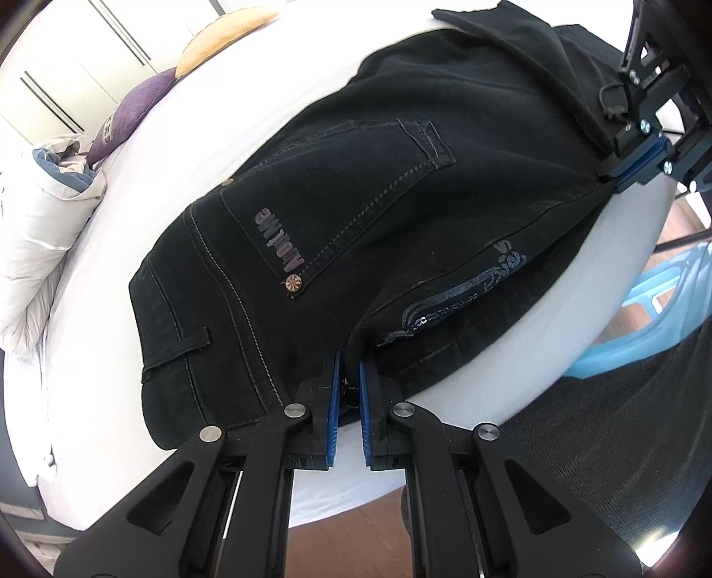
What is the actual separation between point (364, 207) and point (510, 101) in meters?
0.168

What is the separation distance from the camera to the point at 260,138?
0.281 m

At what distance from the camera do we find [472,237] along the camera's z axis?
13.8 cm

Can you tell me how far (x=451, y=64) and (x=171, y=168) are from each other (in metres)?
0.438

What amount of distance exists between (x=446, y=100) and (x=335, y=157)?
0.352ft

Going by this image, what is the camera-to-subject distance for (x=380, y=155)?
157mm

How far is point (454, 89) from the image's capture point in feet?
0.551

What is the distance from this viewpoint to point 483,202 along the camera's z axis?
147mm

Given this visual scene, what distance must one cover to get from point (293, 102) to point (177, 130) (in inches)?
12.79

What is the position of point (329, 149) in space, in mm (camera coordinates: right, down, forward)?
(-15, -92, 161)

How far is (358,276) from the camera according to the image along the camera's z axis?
0.492ft

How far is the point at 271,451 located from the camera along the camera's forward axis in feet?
0.201

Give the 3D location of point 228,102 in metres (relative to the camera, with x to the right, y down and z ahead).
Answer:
(-0.217, -0.332, 0.363)

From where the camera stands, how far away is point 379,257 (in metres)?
0.150

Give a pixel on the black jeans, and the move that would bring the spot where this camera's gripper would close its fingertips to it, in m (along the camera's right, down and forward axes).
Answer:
(356, 187), offset (0.002, -0.096, 0.023)
